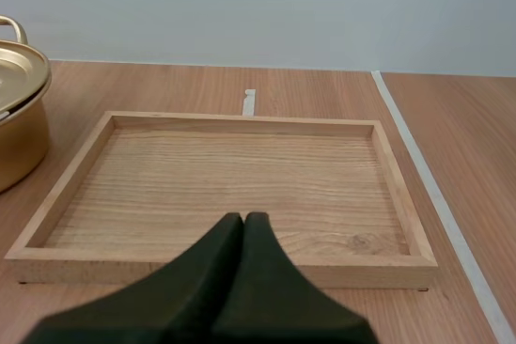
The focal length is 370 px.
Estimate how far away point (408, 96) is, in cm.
44.3
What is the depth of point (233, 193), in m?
0.29
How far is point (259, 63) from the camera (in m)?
0.48
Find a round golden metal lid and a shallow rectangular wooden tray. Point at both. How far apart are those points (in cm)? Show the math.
Round golden metal lid: pixel (16, 70), depth ≈ 30.2 cm
Shallow rectangular wooden tray: pixel (151, 179), depth ≈ 29.4 cm
Offset across the image ≈ 14.8 cm
Depth offset = 30.2 − 29.4 = 0.8 cm
Straight-line distance = √(offset across the image² + depth offset²) = √(14.8² + 0.8²) = 14.8 cm
